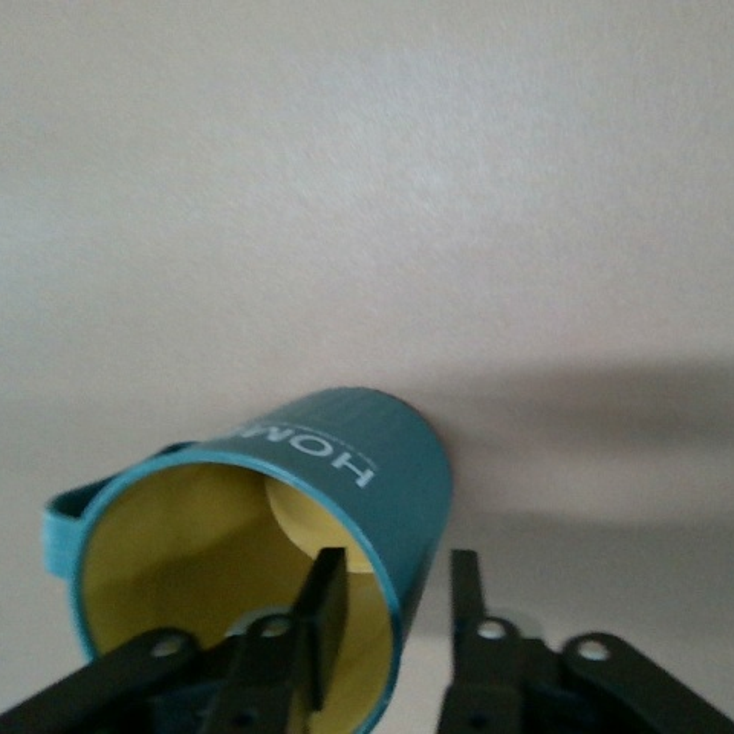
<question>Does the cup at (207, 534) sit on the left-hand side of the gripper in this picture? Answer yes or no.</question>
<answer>yes</answer>
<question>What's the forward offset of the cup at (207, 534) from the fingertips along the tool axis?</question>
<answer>Something like 35 millimetres.</answer>
